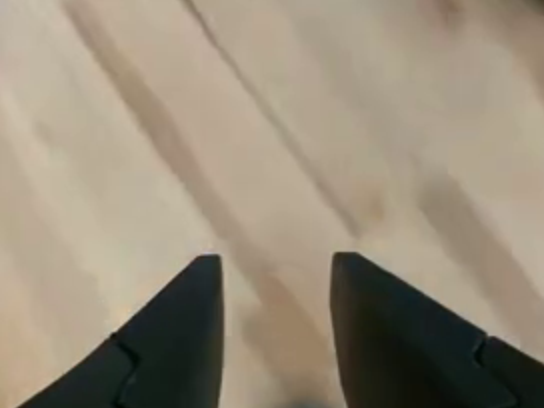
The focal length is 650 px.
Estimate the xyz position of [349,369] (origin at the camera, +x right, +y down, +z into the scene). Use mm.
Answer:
(11, 24, 97)

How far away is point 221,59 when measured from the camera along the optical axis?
26.2cm

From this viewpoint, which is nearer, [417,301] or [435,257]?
[417,301]

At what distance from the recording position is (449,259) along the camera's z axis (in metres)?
0.252

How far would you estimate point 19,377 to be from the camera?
0.856ft

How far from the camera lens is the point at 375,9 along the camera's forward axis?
0.259 m

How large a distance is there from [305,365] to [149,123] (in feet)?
0.375

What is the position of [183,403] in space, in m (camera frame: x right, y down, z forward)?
(-0.009, 0.019, 0.063)

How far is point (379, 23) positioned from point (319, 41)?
25 millimetres

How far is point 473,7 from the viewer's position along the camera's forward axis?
0.257 meters

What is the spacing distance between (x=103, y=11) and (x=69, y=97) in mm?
39

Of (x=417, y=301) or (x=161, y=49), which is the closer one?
(x=417, y=301)

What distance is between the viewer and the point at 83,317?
26.1 cm

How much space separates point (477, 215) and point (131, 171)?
13.7 cm

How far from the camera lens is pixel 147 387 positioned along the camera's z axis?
0.208 ft

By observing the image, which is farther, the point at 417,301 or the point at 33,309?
the point at 33,309

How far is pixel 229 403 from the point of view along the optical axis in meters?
0.255

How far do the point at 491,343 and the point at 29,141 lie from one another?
0.764 ft

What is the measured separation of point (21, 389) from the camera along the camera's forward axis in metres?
0.261

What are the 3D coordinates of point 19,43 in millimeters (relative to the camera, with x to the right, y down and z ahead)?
(-109, -69, 269)

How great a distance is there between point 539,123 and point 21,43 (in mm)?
213
